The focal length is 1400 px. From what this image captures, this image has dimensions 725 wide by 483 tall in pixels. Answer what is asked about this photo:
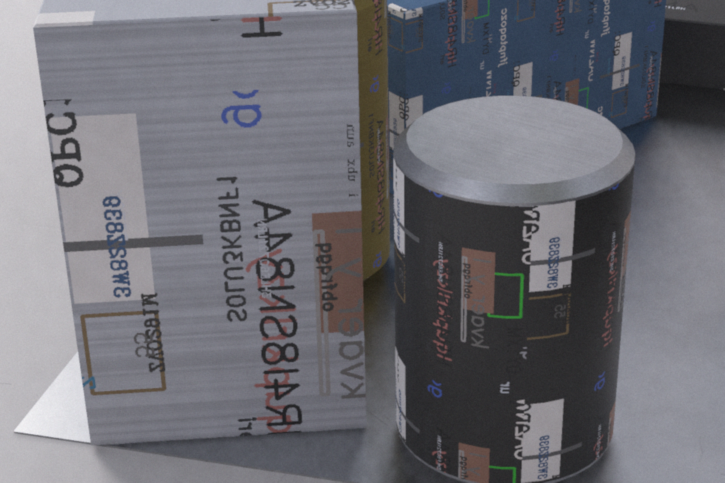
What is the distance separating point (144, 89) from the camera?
0.42 metres

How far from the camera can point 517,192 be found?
15.77 inches

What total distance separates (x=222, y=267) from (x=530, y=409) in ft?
0.35

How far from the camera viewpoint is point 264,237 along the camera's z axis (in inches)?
17.53

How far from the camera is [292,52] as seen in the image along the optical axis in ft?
1.37

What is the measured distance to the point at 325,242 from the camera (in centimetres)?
44.8

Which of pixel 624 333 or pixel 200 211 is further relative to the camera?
pixel 624 333

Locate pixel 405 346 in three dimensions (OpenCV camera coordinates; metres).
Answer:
(0.014, 0.034, 0.448)

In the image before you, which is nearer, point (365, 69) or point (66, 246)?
point (66, 246)

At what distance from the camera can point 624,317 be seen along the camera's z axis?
545 mm

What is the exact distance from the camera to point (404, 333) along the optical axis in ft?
1.47

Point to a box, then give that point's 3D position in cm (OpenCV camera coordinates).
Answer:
(209, 212), at (-4.8, -0.9, 44.0)

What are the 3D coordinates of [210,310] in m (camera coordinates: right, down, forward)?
(-0.050, 0.023, 0.456)

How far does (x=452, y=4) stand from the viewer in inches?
23.82

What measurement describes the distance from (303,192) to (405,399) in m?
0.08

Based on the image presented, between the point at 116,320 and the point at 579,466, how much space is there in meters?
0.16

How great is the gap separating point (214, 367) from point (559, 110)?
0.464ft
